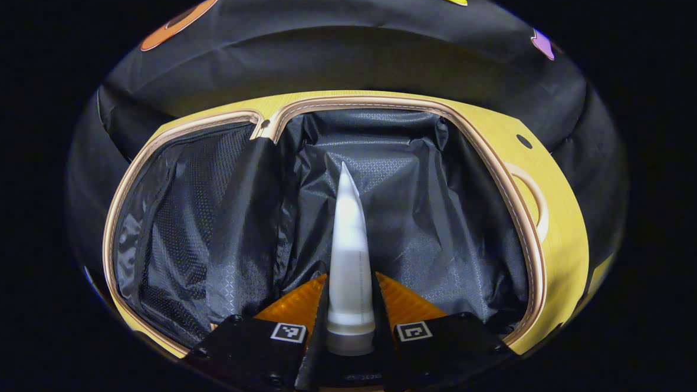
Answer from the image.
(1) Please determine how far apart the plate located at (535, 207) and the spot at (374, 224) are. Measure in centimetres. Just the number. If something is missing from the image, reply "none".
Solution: none
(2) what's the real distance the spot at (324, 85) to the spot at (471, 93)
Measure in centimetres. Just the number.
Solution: 31.9
